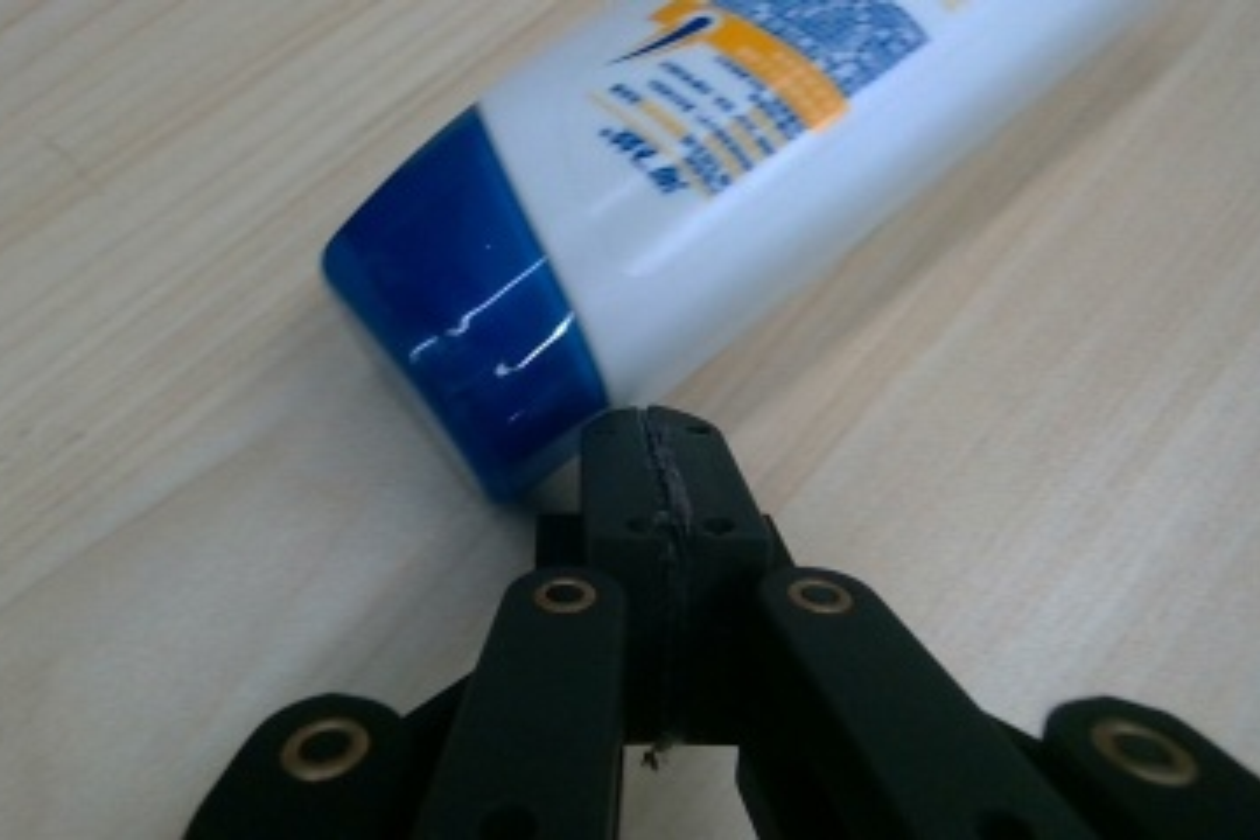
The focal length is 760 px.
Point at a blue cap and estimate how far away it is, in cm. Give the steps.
Pixel: (439, 274)
Edges: (404, 370), (549, 260)
Size in the image = sqrt((549 - 404)^2 + (370 - 260)^2) = 182 px
True size ≈ 2.4 cm
Depth = focal length * true size / size in the image = 760 * 2.4 / 182 = 10.0 cm
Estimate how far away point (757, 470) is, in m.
0.124
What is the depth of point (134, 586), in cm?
11.7
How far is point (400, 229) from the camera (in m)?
0.102
